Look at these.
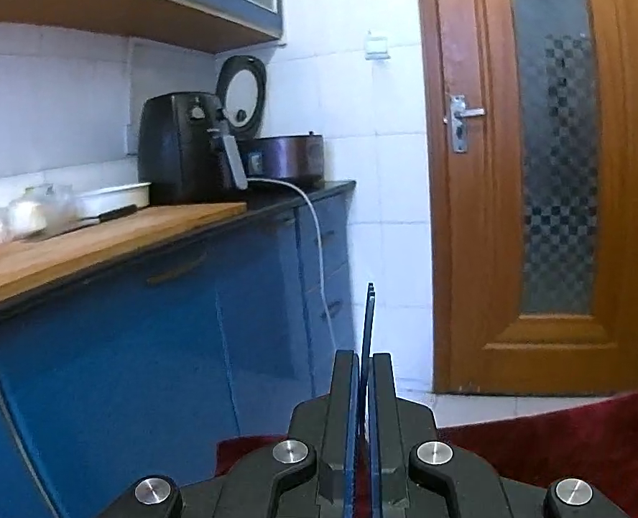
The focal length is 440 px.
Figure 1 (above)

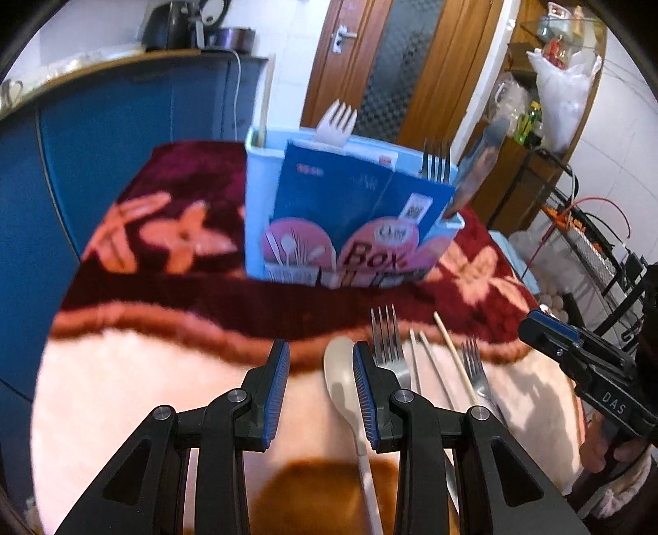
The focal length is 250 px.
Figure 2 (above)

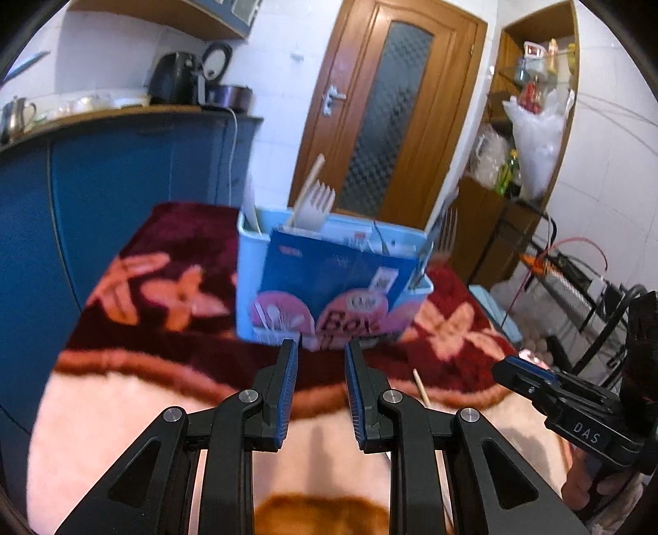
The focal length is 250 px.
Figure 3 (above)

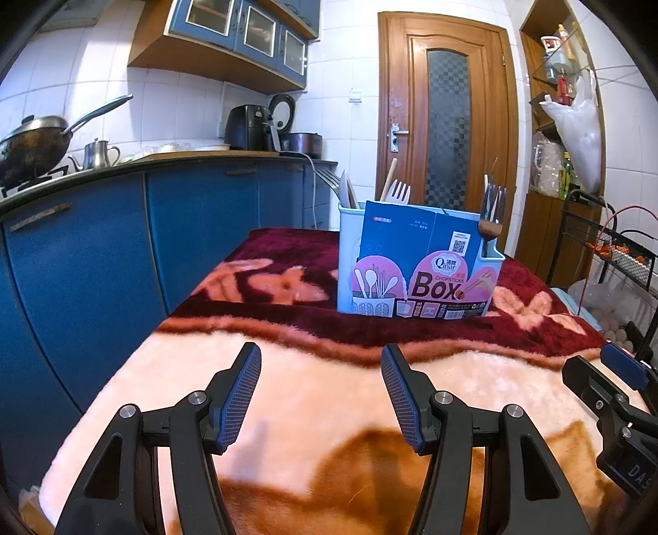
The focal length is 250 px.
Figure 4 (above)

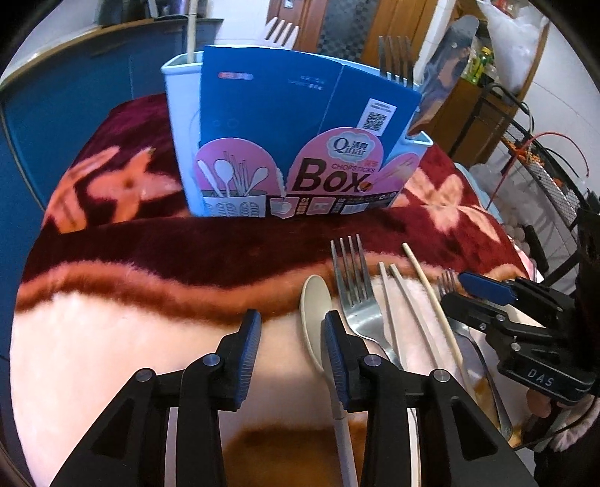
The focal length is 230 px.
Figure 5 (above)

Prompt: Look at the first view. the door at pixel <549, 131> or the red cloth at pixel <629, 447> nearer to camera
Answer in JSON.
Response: {"value": "red cloth"}

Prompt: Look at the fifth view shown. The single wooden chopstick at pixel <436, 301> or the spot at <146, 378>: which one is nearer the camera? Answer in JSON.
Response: {"value": "spot at <146, 378>"}

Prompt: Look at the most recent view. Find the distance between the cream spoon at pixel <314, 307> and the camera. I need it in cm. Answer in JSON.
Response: {"value_cm": 13.0}

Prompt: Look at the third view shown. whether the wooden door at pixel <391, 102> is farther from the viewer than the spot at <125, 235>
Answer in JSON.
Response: {"value": true}

